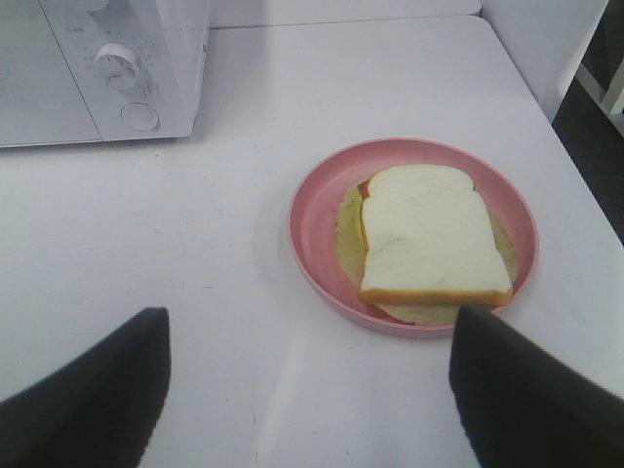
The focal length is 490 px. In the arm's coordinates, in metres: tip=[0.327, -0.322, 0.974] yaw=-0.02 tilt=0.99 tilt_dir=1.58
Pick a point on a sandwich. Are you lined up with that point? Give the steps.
Sandwich: at (426, 234)
Where the gripper would land if lowered vertically: below the picture
Gap right in the picture ≈ 0.089 m
Gap up in the picture ≈ 0.166 m
Picture right, in the arm's axes = (cos(yaw), sin(yaw)) = (cos(-0.02), sin(-0.02)) = (1.000, -0.020)
Picture up, in the arm's axes = (-sin(yaw), cos(yaw)) = (0.020, 1.000)
Move = gap right × picture right + gap up × picture up = 0.089 × (1.000, -0.020) + 0.166 × (0.020, 1.000) = (0.092, 0.164) m
New position = tip + move = (0.327, -0.322) + (0.092, 0.164) = (0.419, -0.158) m
Length of the move = √(0.092² + 0.164²) = 0.188 m
Lined up (within 0.02 m)? 0.188 ≥ 0.02, so no
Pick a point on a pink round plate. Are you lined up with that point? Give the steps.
Pink round plate: at (317, 210)
Where the gripper would land if lowered vertically: below the picture
Gap right in the picture ≈ 0.004 m
Gap up in the picture ≈ 0.220 m
Picture right, in the arm's axes = (cos(yaw), sin(yaw)) = (cos(-0.02), sin(-0.02)) = (1.000, -0.020)
Picture up, in the arm's axes = (-sin(yaw), cos(yaw)) = (0.020, 1.000)
Move = gap right × picture right + gap up × picture up = 0.004 × (1.000, -0.020) + 0.220 × (0.020, 1.000) = (0.008, 0.220) m
New position = tip + move = (0.327, -0.322) + (0.008, 0.220) = (0.335, -0.102) m
Length of the move = √(0.008² + 0.220²) = 0.220 m
Lined up (within 0.02 m)? 0.220 ≥ 0.02, so no
